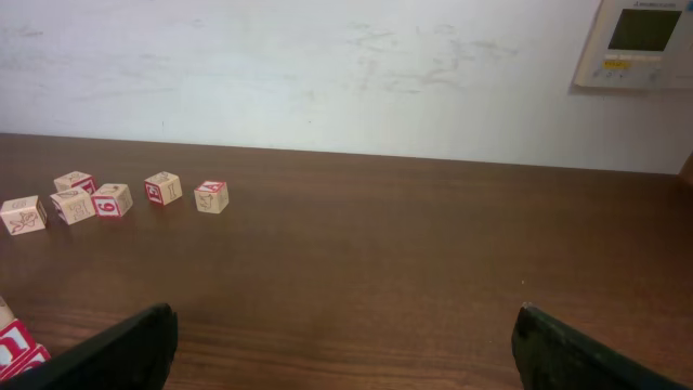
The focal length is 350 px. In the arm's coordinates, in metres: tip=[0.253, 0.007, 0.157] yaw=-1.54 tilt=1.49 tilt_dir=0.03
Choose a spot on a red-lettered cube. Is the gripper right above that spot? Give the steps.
Red-lettered cube: at (162, 184)
Going straight down, the gripper lands: below the picture
Gap right in the picture ≈ -0.226 m
Gap up in the picture ≈ 0.326 m
Picture right, in the arm's axes = (cos(yaw), sin(yaw)) = (cos(-1.54), sin(-1.54)) = (0.031, -1.000)
Picture up, in the arm's axes = (-sin(yaw), cos(yaw)) = (1.000, 0.031)
Move = gap right × picture right + gap up × picture up = -0.226 × (0.031, -1.000) + 0.326 × (1.000, 0.031) = (0.319, 0.236) m
New position = tip + move = (0.253, 0.007) + (0.319, 0.236) = (0.572, 0.243) m
Distance to move = √(0.319² + 0.236²) = 0.397 m
Lined up (within 0.02 m)? 0.397 ≥ 0.02, so no
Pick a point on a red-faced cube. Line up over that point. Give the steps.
Red-faced cube: at (112, 198)
Going straight down, the gripper lands: below the picture
Gap right in the picture ≈ -0.273 m
Gap up in the picture ≈ 0.293 m
Picture right, in the arm's axes = (cos(yaw), sin(yaw)) = (cos(-1.54), sin(-1.54)) = (0.031, -1.000)
Picture up, in the arm's axes = (-sin(yaw), cos(yaw)) = (1.000, 0.031)
Move = gap right × picture right + gap up × picture up = -0.273 × (0.031, -1.000) + 0.293 × (1.000, 0.031) = (0.285, 0.282) m
New position = tip + move = (0.253, 0.007) + (0.285, 0.282) = (0.538, 0.289) m
Distance to move = √(0.285² + 0.282²) = 0.401 m
Lined up already (within 0.02 m)? 0.401 ≥ 0.02, so no
